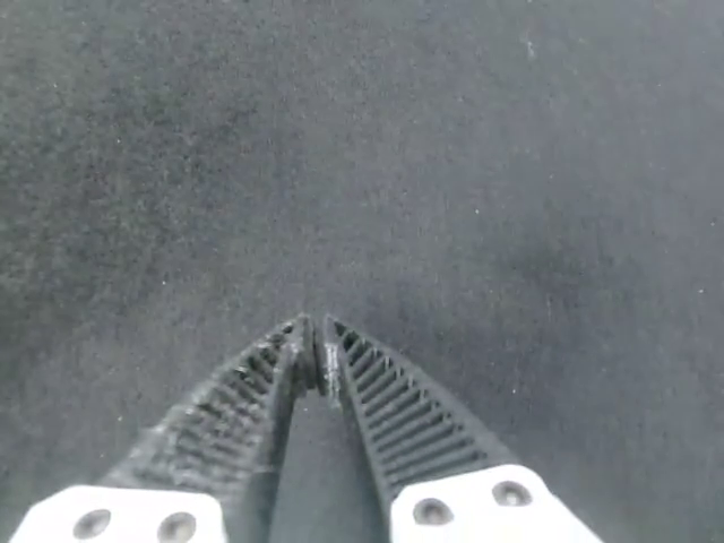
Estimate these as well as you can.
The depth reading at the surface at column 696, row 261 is 8.6in.
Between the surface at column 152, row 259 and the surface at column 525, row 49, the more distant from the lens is the surface at column 525, row 49.
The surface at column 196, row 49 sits 7.8in from the camera.
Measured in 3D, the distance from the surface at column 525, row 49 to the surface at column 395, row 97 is 2.8in.
